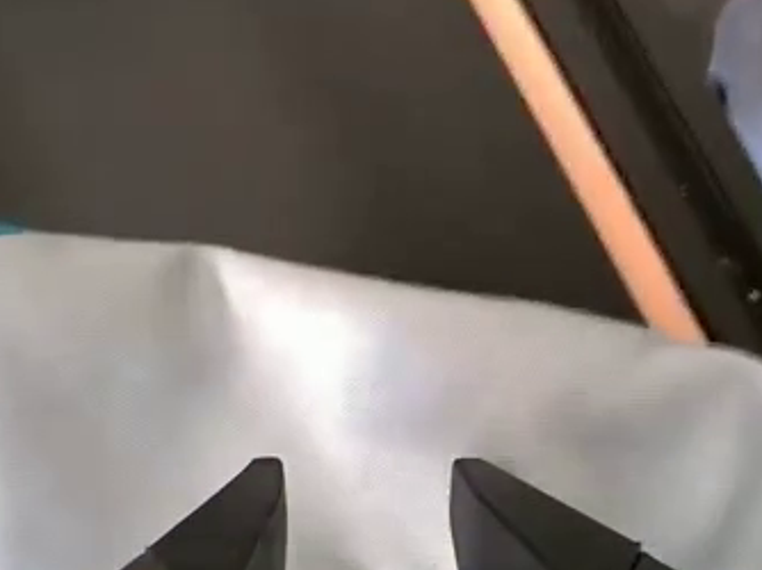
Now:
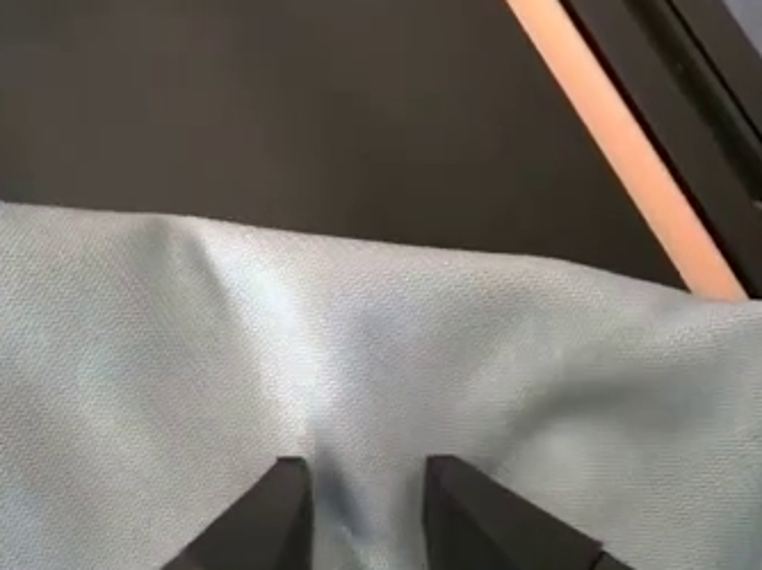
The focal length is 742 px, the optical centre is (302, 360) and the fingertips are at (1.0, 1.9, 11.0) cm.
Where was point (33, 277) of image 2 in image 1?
[74, 304]
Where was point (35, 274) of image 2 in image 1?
[76, 302]
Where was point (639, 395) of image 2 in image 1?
[603, 428]
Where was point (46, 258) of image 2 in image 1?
[86, 288]
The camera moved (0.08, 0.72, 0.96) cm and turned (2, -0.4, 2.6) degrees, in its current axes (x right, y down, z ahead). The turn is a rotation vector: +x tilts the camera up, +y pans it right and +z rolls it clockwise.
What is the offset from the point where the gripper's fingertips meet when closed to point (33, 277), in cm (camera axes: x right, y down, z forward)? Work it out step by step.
In image 1: (74, 304)
Lens distortion: small
Corrected for the turn = (74, 304) rotated by (-2, 0.4, -2.6) degrees = (78, 340)
Disparity in y = 340 - 277 = 63 px
Pixels from centre = 340 - 360 = -20 px
Depth = (focal length * move down - pixels from centre * move ahead) / disparity = (742 * 0.72 - (-20) * 0.96) / 63 = (534.24 - (-19.2)) / 63 = 553.44 / 63 = 8.8 cm
Right of the camera = (x - centre x) * depth / focal length = (33 - 302) * 8.8 / 742 = -3.2 cm
Down from the camera = (y - centre y) * depth / focal length = (277 - 360) * 8.8 / 742 = -1.0 cm
Offset = (right, down, depth) - fingertips = (-3.2, -1.0, 8.8) - (1.0, 1.9, 11.0) = (-4.2, -2.9, -2.2) cm
Between the fingers? no
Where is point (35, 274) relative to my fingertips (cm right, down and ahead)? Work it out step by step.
In image 1: (76, 302)
Lens distortion: small
Corrected for the turn = (76, 302) rotated by (-2, 0.4, -2.6) degrees = (80, 338)
Disparity in y = 338 - 274 = 64 px
Pixels from centre = 338 - 360 = -22 px
Depth = (focal length * move down - pixels from centre * move ahead) / disparity = (742 * 0.72 - (-22) * 0.96) / 64 = (534.24 - (-21.12)) / 64 = 555.36 / 64 = 8.7 cm
Right of the camera = (x - centre x) * depth / focal length = (35 - 302) * 8.7 / 742 = -3.1 cm
Down from the camera = (y - centre y) * depth / focal length = (274 - 360) * 8.7 / 742 = -1.0 cm
Offset = (right, down, depth) - fingertips = (-3.1, -1.0, 8.7) - (1.0, 1.9, 11.0) = (-4.1, -2.9, -2.3) cm
Between the fingers? no
